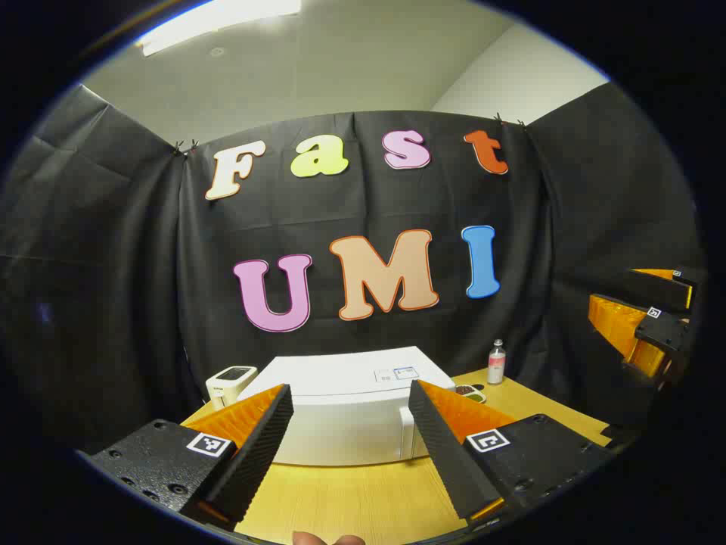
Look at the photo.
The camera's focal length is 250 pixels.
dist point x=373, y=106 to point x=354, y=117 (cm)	42
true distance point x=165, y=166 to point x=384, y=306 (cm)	116
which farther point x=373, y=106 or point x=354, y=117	point x=373, y=106
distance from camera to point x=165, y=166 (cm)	70
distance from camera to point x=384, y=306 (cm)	80
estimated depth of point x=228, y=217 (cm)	80
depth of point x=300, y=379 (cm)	45
